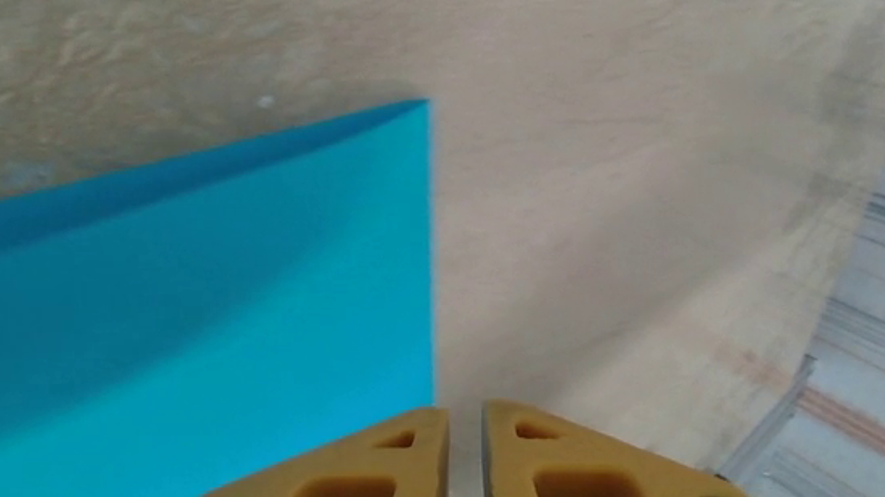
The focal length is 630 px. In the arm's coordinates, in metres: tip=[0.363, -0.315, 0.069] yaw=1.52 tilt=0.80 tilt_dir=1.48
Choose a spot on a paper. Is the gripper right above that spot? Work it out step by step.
Paper: pixel (188, 347)
Spot straight below the gripper: (290, 296)
Offset right in the picture ≈ -0.020 m
Offset up in the picture ≈ -0.001 m
Picture right, in the arm's axes = (cos(yaw), sin(yaw)) = (cos(1.52), sin(1.52)) = (0.051, 0.999)
Picture up, in the arm's axes = (-sin(yaw), cos(yaw)) = (-0.999, 0.051)
Move = offset right × picture right + offset up × picture up = -0.020 × (0.051, 0.999) + (-0.001) × (-0.999, 0.051) = (0.000, -0.020) m
Goal = tip + move = (0.363, -0.315) + (0.000, -0.020) = (0.363, -0.335) m
Length of the move = √(0.000² + (-0.020)²) = 0.02000 m
Lined up (within 0.02 m)? 0.02000 ≥ 0.02, so no
